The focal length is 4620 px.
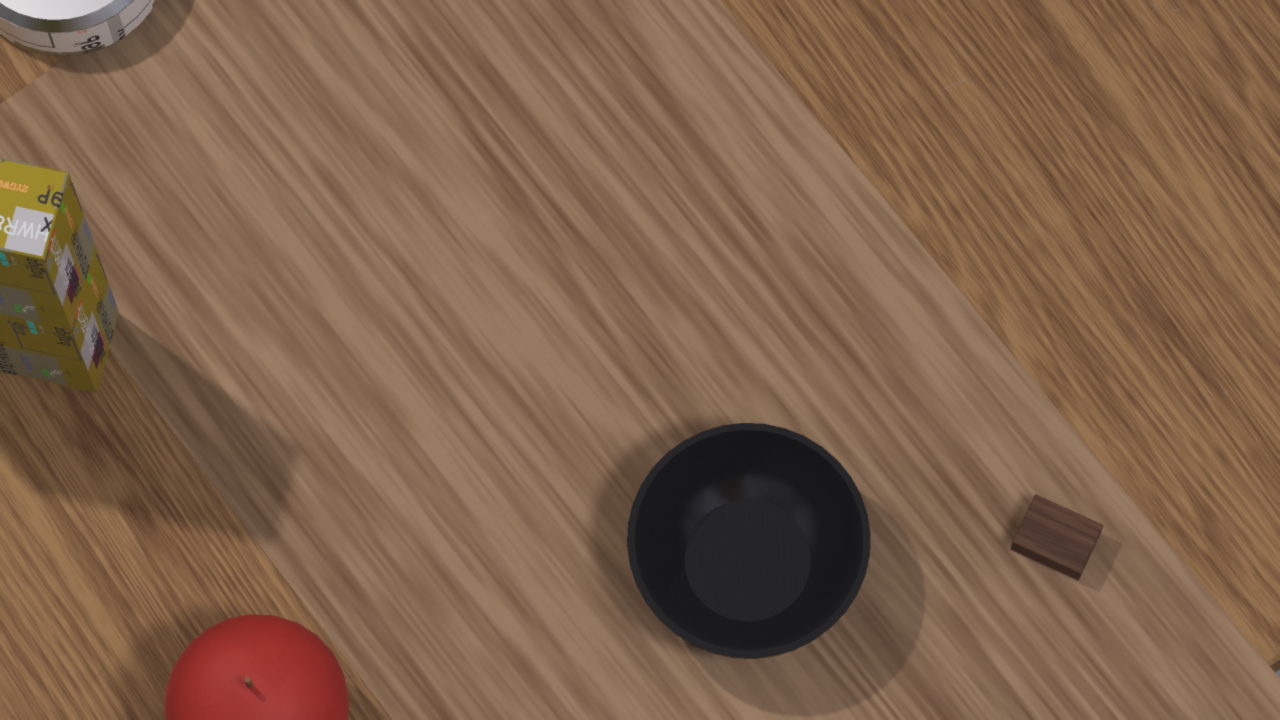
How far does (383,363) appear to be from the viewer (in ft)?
6.269

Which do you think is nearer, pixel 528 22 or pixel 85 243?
pixel 85 243

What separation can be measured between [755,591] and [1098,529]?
0.464 feet

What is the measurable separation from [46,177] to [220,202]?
0.184 meters

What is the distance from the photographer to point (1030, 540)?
187.3cm

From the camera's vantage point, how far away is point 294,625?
182.7 cm

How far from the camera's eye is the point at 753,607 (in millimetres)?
1874

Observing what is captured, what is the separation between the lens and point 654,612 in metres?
1.841

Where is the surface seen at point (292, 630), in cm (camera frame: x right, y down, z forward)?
(-13.7, 10.7, 182.1)

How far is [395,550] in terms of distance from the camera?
6.188 ft

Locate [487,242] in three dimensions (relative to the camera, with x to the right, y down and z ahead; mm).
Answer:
(-64, -49, 1927)

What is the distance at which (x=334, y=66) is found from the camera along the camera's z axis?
6.402 ft

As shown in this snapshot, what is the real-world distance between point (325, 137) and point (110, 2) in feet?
0.347

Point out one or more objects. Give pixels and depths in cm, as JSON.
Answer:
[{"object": "block", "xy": [1056, 537], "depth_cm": 187.3}]

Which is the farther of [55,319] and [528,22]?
[528,22]

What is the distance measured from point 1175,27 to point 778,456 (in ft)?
0.853

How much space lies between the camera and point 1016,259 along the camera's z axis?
1.924 metres
